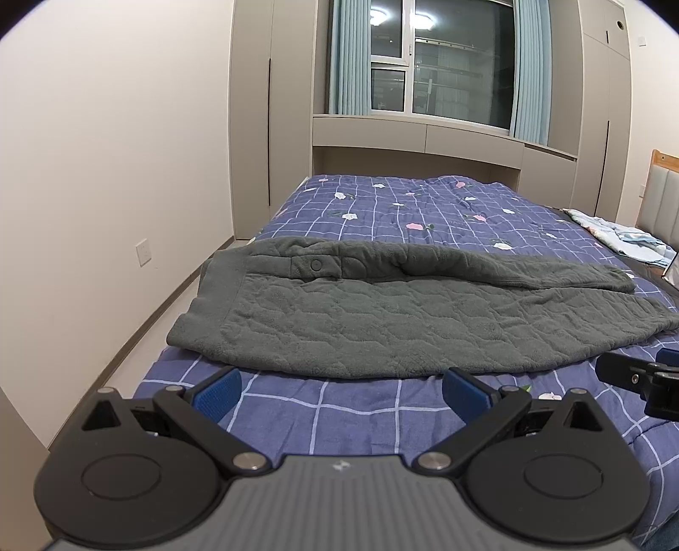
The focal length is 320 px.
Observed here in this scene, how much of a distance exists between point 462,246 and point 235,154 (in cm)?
171.0

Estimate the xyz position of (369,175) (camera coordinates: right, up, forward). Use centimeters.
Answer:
(18.4, 80.9, 203.5)

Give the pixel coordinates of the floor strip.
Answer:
(167,303)

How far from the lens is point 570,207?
69.71 inches

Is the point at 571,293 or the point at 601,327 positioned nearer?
the point at 601,327

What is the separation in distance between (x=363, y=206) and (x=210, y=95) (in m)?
1.312

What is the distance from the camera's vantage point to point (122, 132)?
0.865 metres

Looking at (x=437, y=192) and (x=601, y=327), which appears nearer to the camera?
(x=601, y=327)

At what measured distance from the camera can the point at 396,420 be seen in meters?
0.248

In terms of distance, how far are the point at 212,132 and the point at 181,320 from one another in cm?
167.9

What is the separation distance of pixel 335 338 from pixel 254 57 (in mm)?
1991

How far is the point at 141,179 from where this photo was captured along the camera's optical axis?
41.29 inches

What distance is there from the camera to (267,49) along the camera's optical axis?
1.471 metres

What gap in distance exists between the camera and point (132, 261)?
3.523 feet

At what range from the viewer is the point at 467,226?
811 millimetres

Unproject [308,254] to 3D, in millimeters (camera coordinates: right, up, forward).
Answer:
(-49, 57, 449)

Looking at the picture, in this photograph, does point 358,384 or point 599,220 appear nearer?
point 358,384

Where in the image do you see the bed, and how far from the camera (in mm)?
[403, 407], 261 mm

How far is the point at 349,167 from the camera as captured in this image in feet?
6.664
